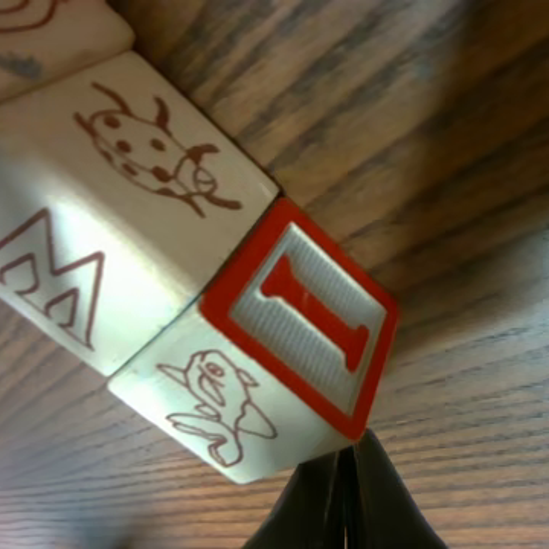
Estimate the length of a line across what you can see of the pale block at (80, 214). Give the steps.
True size: about 3.8 cm
Edges: (8, 302), (179, 95)
Size in pixels = sqrt((179 - 8)^2 + (302 - 95)^2) = 268 px
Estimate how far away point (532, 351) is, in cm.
8.8
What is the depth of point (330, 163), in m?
0.077
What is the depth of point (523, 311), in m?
0.083
